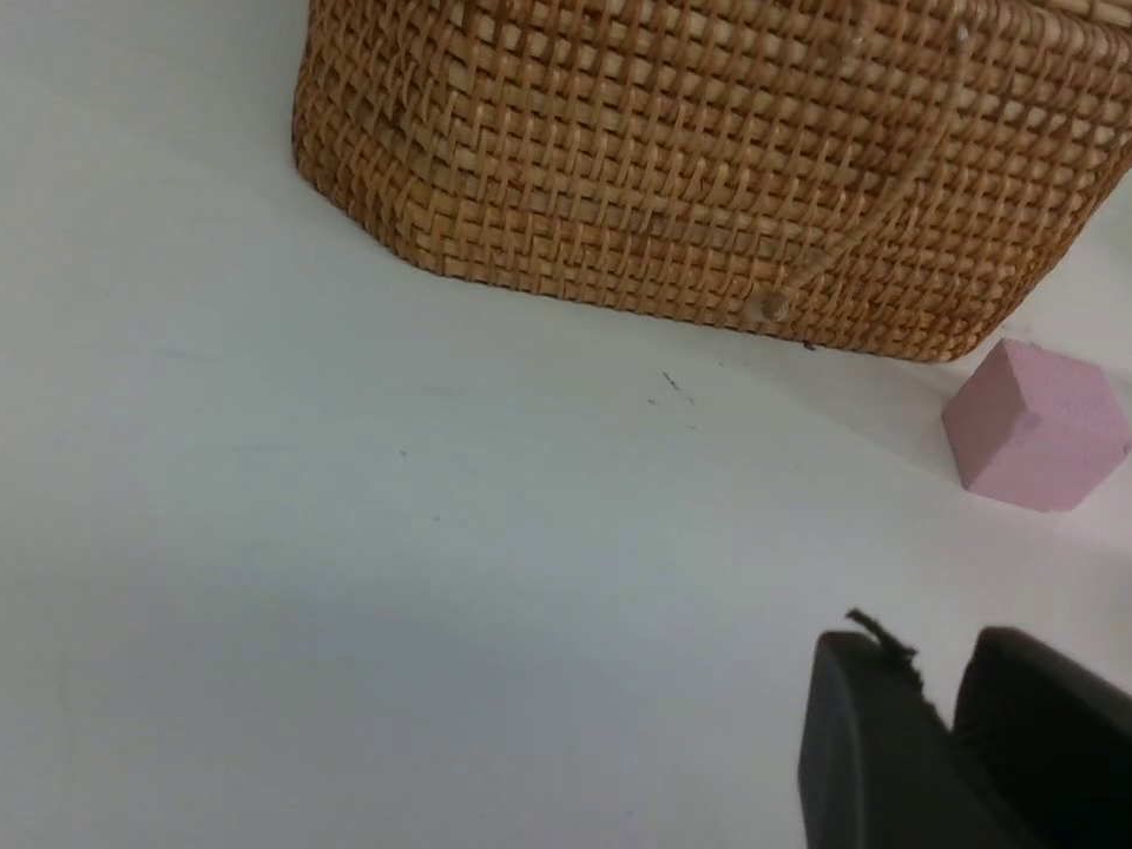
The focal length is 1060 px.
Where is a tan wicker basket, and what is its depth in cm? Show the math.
Location: (695, 153)
Edges: (307, 181), (1119, 181)
Span in pixels = 1119 - 307 = 812 px
True span: about 24.7 cm
Distance = focal length * true span / span in pixels = 1060 * 24.7 / 812 = 32.2 cm
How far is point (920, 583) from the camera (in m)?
0.29
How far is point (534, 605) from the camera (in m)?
0.25
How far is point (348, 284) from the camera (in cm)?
31.1
